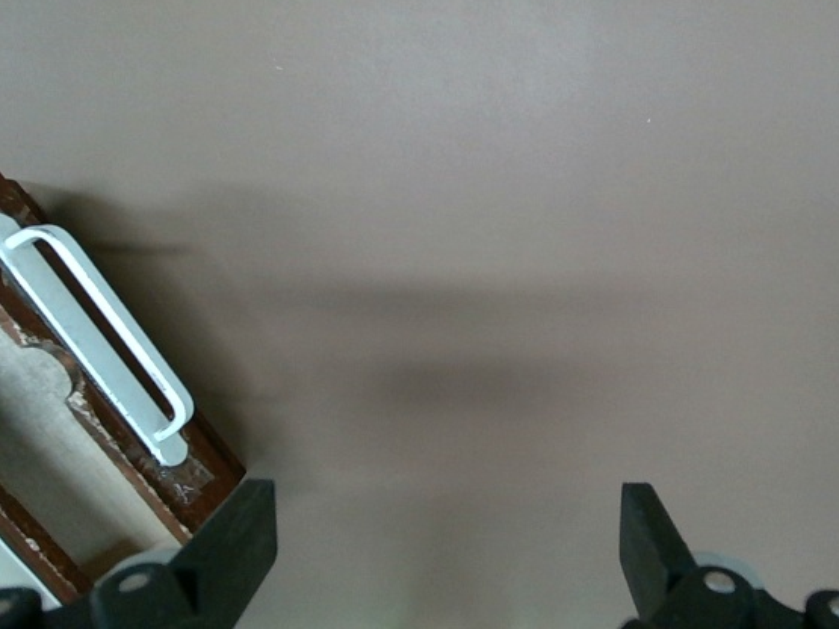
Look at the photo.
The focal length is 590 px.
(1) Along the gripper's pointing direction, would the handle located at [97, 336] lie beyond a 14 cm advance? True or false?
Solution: True
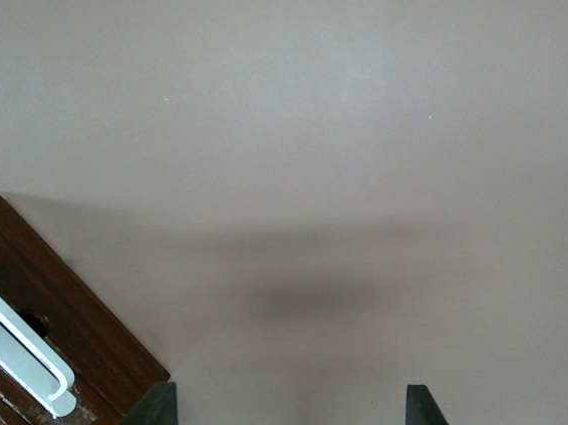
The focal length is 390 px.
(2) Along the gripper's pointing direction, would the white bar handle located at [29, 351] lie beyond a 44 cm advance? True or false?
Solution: False
